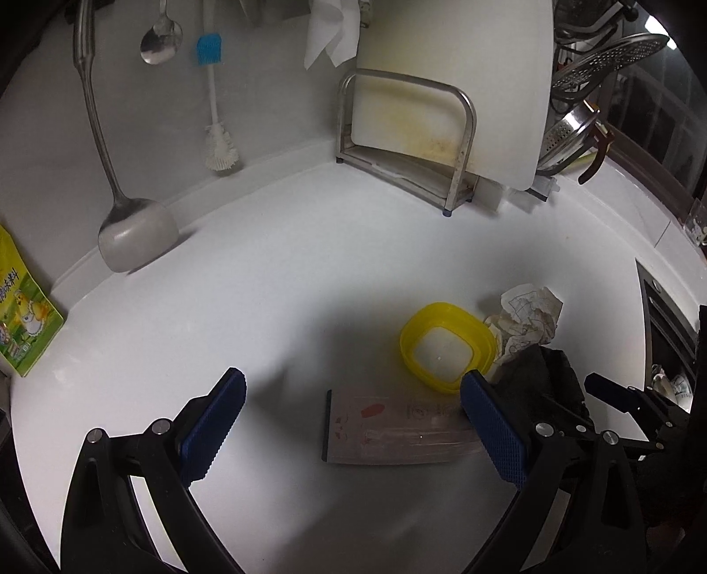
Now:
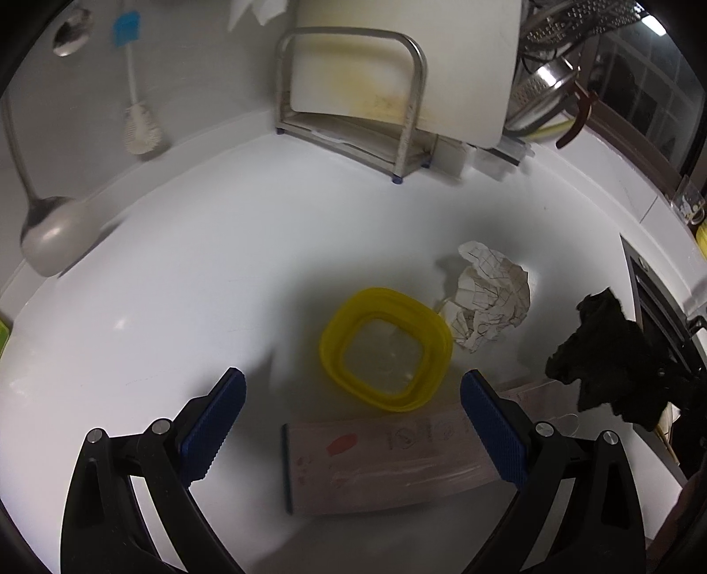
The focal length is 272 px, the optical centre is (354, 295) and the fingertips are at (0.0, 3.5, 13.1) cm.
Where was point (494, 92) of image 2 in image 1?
[529, 143]
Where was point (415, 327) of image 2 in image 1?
[468, 336]
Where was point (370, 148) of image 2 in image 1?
[424, 183]
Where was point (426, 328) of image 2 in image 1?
[476, 337]
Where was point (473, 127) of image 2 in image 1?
[511, 173]
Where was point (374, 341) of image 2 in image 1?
[437, 343]
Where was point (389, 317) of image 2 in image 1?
[449, 326]
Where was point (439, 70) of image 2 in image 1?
[486, 122]
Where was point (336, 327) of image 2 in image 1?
[412, 329]
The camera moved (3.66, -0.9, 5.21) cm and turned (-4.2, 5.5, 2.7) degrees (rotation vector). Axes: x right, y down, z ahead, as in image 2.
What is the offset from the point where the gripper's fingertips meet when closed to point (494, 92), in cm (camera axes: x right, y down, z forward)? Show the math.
In image 1: (529, 143)
Lens distortion: too large to triangulate
Estimated depth ≈ 16.5 cm
Right of the camera ≈ 12.4 cm
Down from the camera ≈ -18.1 cm
From the fingertips = (right, down, depth) − fingertips = (12.4, -18.1, 16.5) − (0.0, 3.5, 13.1) = (12.4, -21.6, 3.4) cm
Between the fingers? no
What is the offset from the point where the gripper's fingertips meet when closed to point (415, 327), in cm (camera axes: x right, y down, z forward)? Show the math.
In image 1: (468, 336)
Lens distortion: too large to triangulate
Estimated depth ≈ 16.9 cm
Right of the camera = (x − centre x) × depth ÷ focal length = (415 − 354) × 16.9 ÷ 272 = 3.8 cm
Down from the camera = (y − centre y) × depth ÷ focal length = (327 − 295) × 16.9 ÷ 272 = 2.0 cm
From the fingertips = (right, down, depth) − fingertips = (3.8, 2.0, 16.9) − (0.0, 3.5, 13.1) = (3.8, -1.5, 3.8) cm
Between the fingers? no
